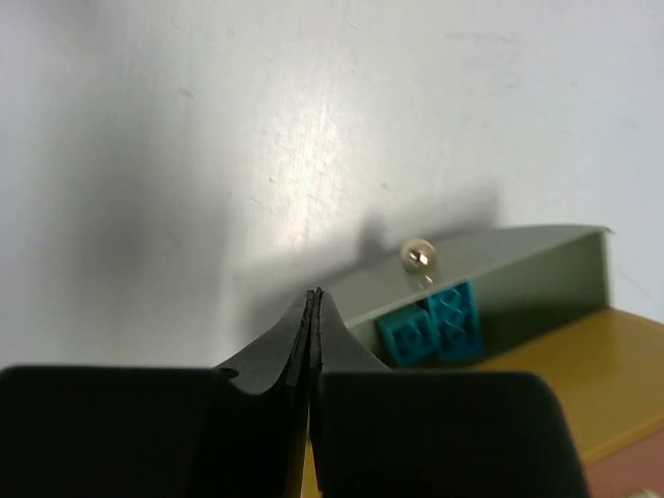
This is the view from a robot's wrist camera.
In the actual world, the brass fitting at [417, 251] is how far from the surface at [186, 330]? roughly 172mm
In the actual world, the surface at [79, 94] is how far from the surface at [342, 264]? roughly 204mm
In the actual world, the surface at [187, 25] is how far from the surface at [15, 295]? roughly 205mm
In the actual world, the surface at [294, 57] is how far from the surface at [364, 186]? roughly 100mm
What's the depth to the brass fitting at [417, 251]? The brass fitting at [417, 251] sits about 255mm away.
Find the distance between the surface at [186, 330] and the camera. I'd say 292mm.
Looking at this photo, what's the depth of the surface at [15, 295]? That's 260mm.
